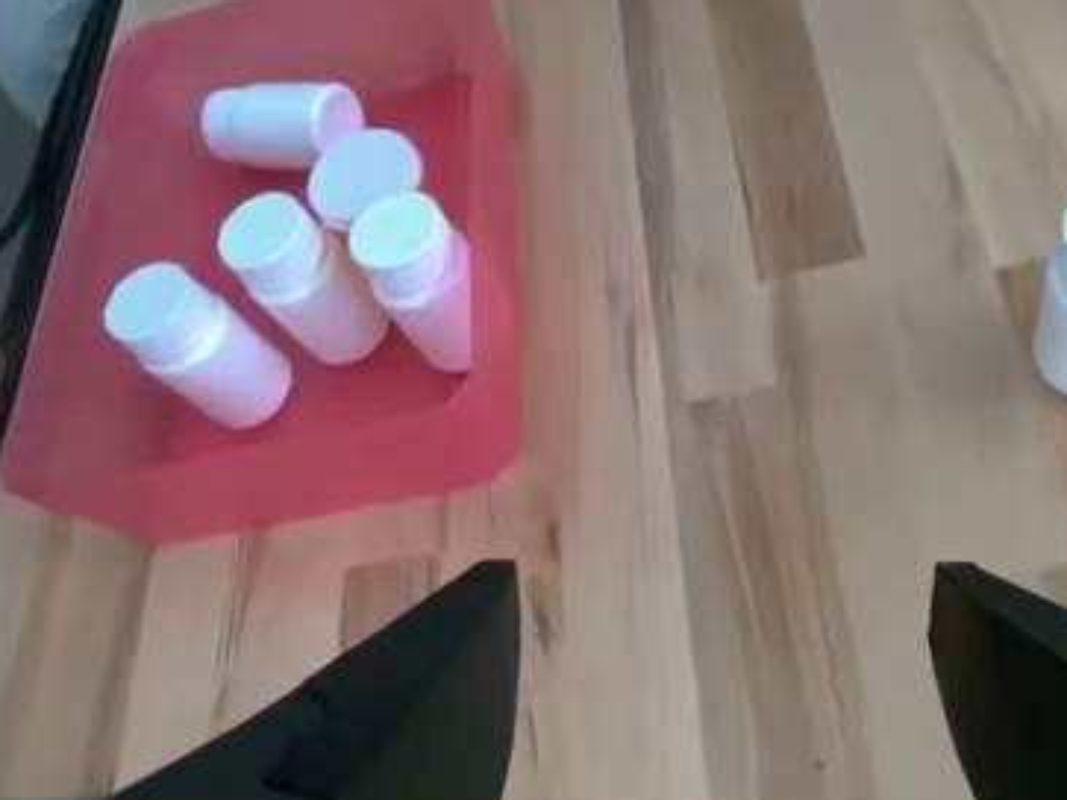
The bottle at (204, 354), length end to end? 0.076 m
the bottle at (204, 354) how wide 0.036 m
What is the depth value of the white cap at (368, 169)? 0.368 m
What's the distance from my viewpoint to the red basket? 0.312 m
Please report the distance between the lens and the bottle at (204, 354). 0.357 m
